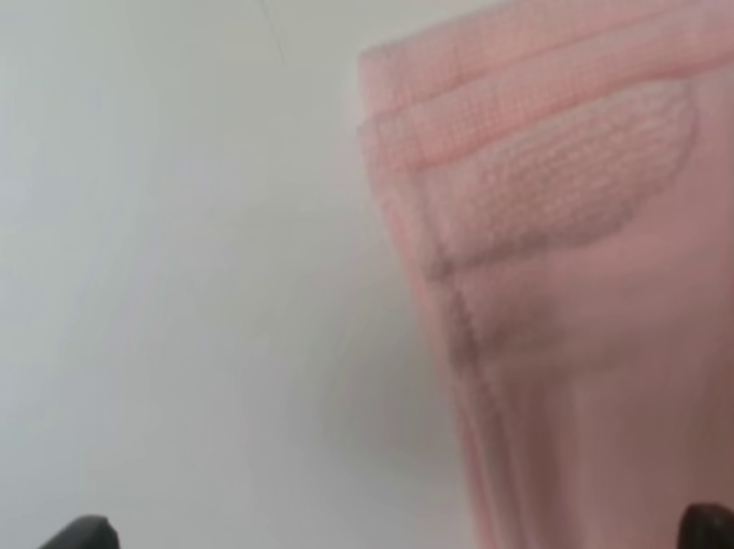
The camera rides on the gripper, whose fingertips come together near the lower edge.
Is the pink terry-cloth towel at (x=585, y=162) sitting left or right of the fingertips? Reply in plain English.

In this image, the pink terry-cloth towel sits on the gripper's right.

how far till the fingertips are even with the pink terry-cloth towel
Reply in plain English.

Projected onto the approach axis, the distance from the fingertips to the pink terry-cloth towel comes to 1.9 inches.

